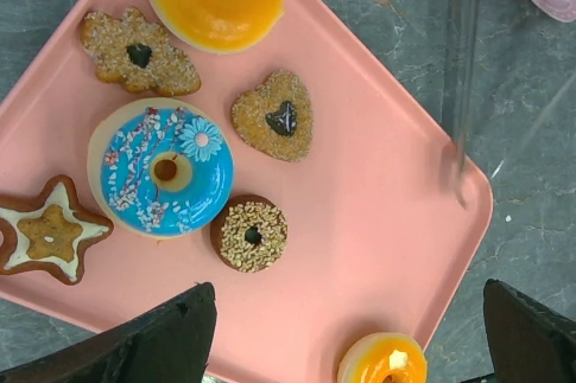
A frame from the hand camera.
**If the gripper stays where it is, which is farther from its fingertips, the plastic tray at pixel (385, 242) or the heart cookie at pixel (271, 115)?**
The plastic tray.

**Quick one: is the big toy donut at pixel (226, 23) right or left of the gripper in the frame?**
Left.

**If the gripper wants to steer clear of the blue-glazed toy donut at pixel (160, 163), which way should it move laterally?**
Right.

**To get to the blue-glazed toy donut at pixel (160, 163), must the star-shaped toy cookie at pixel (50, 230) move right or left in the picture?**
Right.

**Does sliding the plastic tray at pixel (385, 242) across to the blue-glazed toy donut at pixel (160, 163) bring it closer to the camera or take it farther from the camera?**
Closer.

